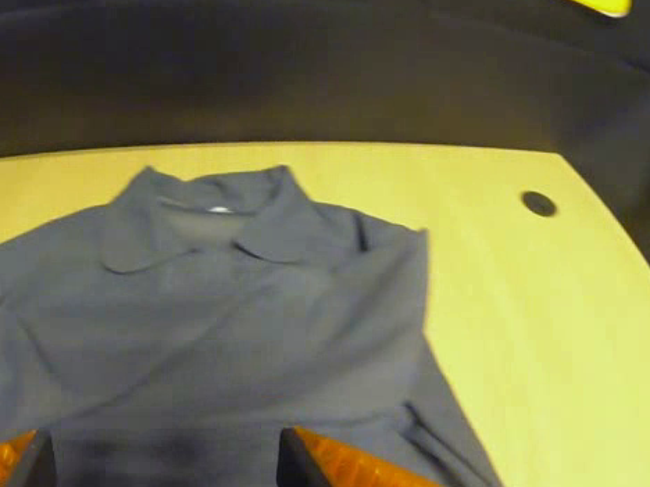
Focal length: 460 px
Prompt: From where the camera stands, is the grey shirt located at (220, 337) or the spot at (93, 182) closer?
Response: The grey shirt located at (220, 337).

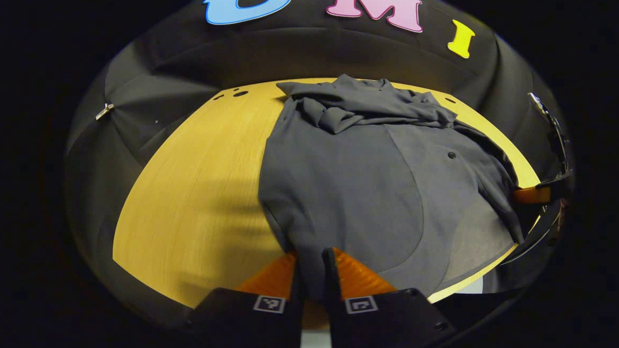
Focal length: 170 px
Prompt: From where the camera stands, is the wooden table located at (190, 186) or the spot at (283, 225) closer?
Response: The spot at (283, 225).

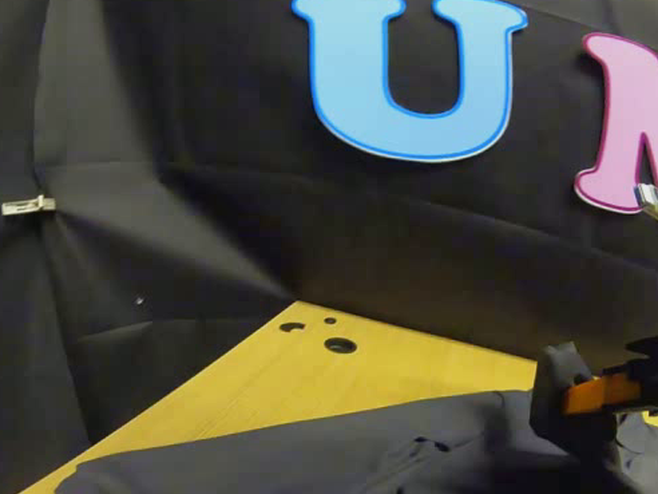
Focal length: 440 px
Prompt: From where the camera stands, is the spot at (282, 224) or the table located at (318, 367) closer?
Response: The table located at (318, 367).

